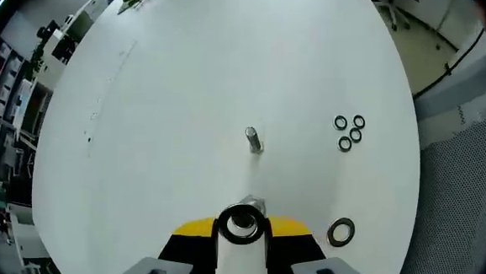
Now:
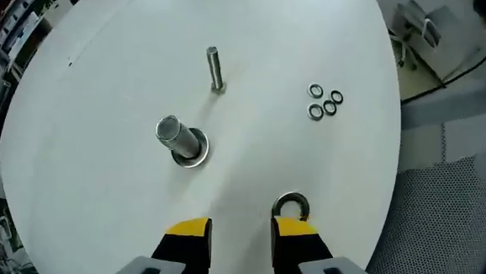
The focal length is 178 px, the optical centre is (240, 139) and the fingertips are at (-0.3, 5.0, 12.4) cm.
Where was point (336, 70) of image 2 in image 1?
[348, 85]
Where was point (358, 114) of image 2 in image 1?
[380, 132]
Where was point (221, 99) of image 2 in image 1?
[262, 157]
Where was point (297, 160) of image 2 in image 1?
[338, 192]
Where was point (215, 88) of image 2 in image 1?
[255, 151]
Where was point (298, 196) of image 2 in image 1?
[345, 220]
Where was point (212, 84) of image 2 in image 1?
[251, 148]
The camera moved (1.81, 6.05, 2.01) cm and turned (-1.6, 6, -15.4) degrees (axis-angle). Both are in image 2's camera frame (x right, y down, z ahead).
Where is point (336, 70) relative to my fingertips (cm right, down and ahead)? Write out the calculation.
Match in image 1: (348, 85)
Lens distortion: too large to triangulate
Depth ≈ 19.6 cm
Right of the camera ≈ 12.7 cm
Down from the camera ≈ -9.1 cm
From the fingertips = (right, down, depth) - fingertips = (12.7, -9.1, 19.6) - (-0.3, 5.0, 12.4) = (13.0, -14.1, 7.2) cm
Would closing now pinch that exact spot? no
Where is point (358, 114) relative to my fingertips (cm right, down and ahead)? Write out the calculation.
Match in image 1: (380, 132)
Lens distortion: too large to triangulate
Depth ≈ 18.0 cm
Right of the camera ≈ 14.4 cm
Down from the camera ≈ -3.1 cm
From the fingertips = (right, down, depth) - fingertips = (14.4, -3.1, 18.0) - (-0.3, 5.0, 12.4) = (14.7, -8.1, 5.6) cm
Would closing now pinch that exact spot? no
